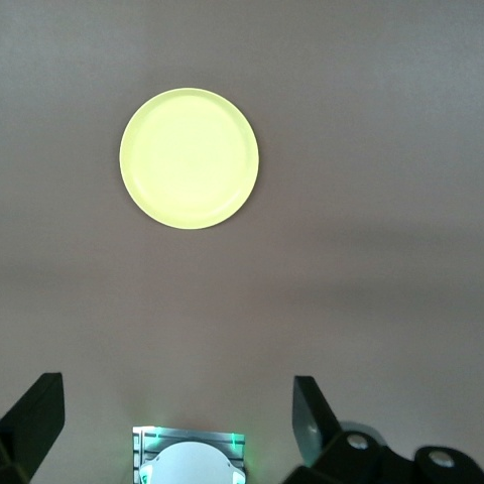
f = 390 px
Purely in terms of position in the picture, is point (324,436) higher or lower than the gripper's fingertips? lower
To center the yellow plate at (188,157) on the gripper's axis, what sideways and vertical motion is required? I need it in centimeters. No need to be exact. left by 1; up by 13
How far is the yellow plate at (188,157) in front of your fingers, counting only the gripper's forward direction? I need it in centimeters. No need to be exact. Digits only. 39
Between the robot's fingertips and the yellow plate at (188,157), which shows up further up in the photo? the yellow plate at (188,157)
